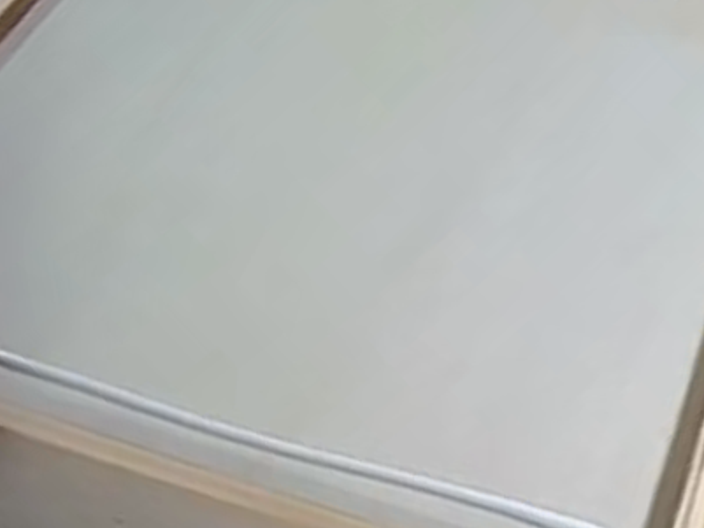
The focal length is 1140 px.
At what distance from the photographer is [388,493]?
39.1 centimetres

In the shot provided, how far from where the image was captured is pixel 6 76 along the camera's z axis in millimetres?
542

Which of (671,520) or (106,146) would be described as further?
(106,146)

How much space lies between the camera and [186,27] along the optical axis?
1.795 feet

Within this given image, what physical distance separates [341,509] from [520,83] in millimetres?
227

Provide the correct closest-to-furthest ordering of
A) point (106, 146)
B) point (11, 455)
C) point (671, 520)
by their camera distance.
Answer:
point (671, 520), point (11, 455), point (106, 146)

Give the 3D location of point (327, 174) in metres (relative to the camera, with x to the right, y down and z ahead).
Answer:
(-0.010, -0.039, 0.509)

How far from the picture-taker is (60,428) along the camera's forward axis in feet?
1.349

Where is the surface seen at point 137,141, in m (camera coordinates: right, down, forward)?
(-0.094, -0.054, 0.514)

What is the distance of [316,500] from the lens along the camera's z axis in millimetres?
388

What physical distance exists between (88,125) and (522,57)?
0.199 m

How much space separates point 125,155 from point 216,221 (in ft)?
0.173

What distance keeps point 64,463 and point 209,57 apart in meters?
0.213

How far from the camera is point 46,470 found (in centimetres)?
42.7

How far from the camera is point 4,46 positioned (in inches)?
21.98

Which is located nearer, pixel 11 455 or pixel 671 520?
pixel 671 520

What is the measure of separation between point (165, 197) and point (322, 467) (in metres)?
0.158

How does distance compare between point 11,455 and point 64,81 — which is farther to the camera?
point 64,81

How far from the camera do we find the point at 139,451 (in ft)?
1.323

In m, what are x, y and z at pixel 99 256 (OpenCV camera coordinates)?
(-0.106, -0.003, 0.488)

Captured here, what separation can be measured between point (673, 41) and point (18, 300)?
311mm

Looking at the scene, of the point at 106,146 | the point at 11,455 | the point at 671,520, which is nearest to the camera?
the point at 671,520

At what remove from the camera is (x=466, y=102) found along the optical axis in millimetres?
515
